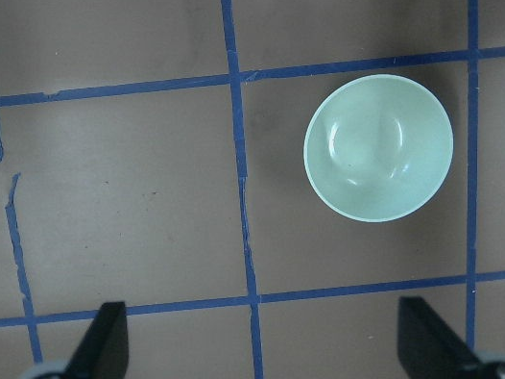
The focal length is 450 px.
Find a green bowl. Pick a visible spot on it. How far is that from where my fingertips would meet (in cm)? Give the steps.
Where the fingertips would meet: at (259, 309), depth ≈ 16.0 cm
Green bowl: at (379, 140), depth ≈ 45.4 cm
Ahead = object depth - fingertip depth = 45.4 - 16.0 = 29.4 cm
Right of the fingertips ≈ 14.4 cm
Down from the fingertips ≈ -6.5 cm
Distance = √(ahead² + right² + down²) = √(29.4² + 14.4² + (-6.5)²) = 33.4 cm
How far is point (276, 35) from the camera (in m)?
0.439
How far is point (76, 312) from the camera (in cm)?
49.2
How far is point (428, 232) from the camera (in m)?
0.479
